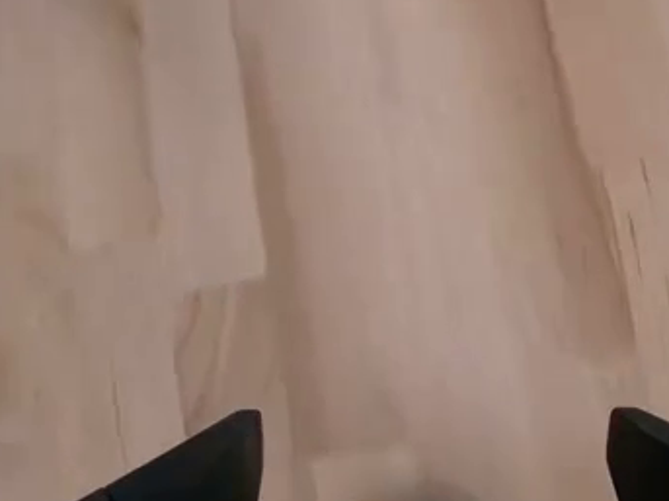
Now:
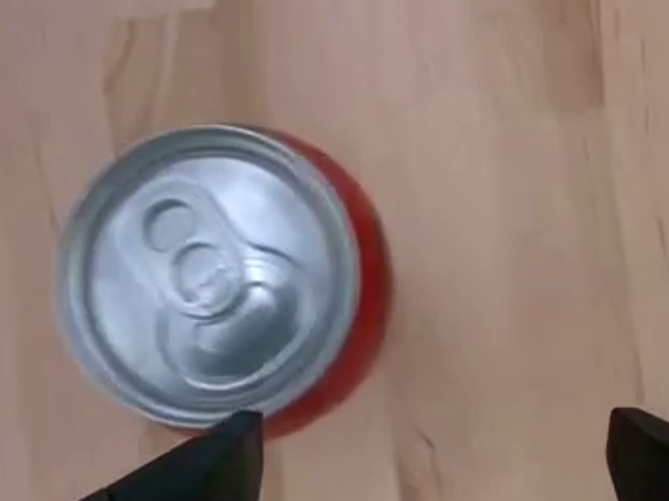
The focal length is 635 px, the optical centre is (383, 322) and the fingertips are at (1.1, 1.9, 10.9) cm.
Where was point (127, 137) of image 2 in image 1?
[193, 412]
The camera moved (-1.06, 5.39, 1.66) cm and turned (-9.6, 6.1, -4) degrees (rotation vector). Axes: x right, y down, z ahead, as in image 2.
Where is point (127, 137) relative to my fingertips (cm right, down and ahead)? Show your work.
In image 1: (193, 412)
Lens distortion: small
With the camera's turn undone = (193, 412) rotated by (9.6, -6.1, 4) degrees = (116, 290)
Shift in y = 290 - 137 = 153 px
Pixels from centre = 290 - 322 = -32 px
Depth = (focal length * move down - pixels from centre * move ahead) / shift = (635 * 5.39 - (-32) * 1.66) / 153 = (3422.65 - (-53.12)) / 153 = 3475.77 / 153 = 22.7 cm
Right of the camera = (x - centre x) * depth / focal length = (127 - 383) * 22.7 / 635 = -9.2 cm
Down from the camera = (y - centre y) * depth / focal length = (137 - 322) * 22.7 / 635 = -6.6 cm
From the fingertips = (right, down, depth) - fingertips = (-9.2, -6.6, 22.7) - (1.1, 1.9, 10.9) = (-10.3, -8.5, 11.8) cm
Would the fingertips close on that exact spot? no
